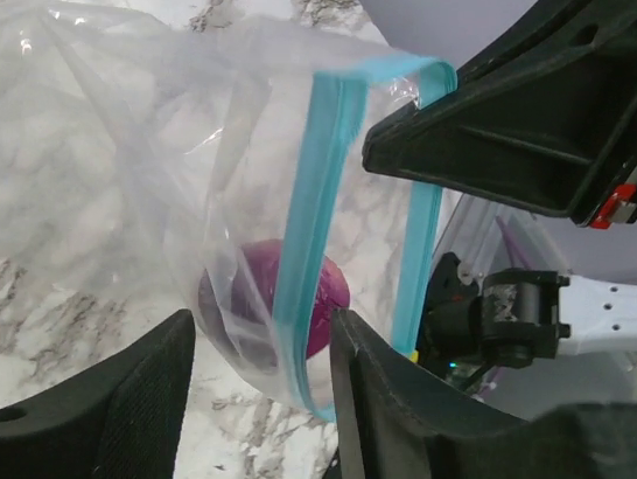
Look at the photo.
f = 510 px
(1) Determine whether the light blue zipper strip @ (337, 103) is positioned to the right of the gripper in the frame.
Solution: yes
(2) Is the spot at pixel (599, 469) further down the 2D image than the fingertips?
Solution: Yes.
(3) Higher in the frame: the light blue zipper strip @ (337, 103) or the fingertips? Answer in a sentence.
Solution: The light blue zipper strip @ (337, 103) is higher in the frame.
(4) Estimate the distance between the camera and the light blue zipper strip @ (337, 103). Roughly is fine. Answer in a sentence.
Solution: In camera coordinates, the light blue zipper strip @ (337, 103) has a depth of 150 mm.
